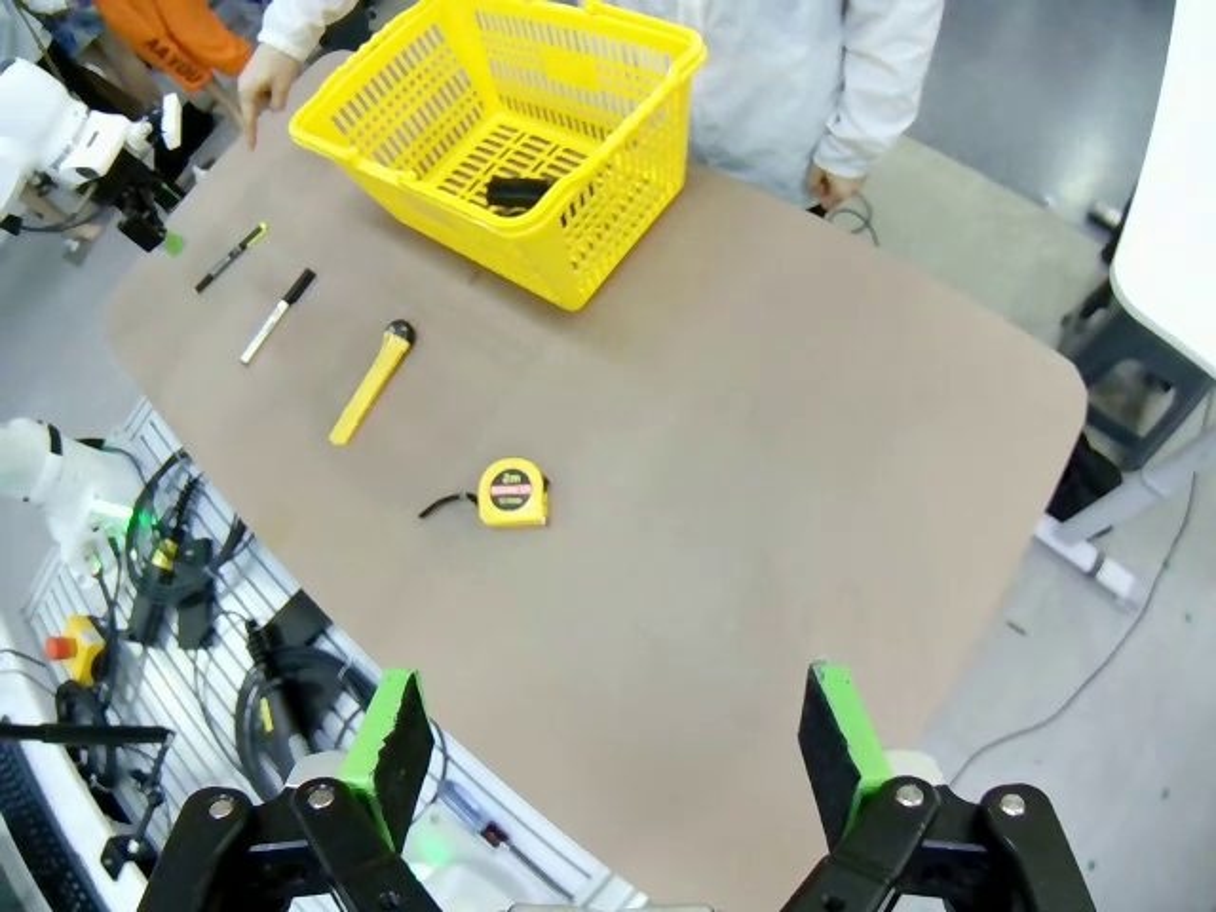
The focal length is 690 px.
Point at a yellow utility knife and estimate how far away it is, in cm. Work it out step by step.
Location: (399, 333)
Opposite edges: (342, 444), (407, 321)
Size in the image = √((407 − 342)² + (444 − 321)²) = 139 px
Actual size ≈ 14.1 cm
Distance from the camera = focal length × actual size ÷ size in the image = 690 × 14.1 ÷ 139 = 70.0 cm
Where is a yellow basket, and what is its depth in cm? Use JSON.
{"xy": [466, 94], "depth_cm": 71.8}
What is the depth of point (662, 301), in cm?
64.2
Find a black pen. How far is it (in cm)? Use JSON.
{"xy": [255, 236], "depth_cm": 80.7}
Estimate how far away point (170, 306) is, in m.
0.814
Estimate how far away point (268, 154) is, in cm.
87.3
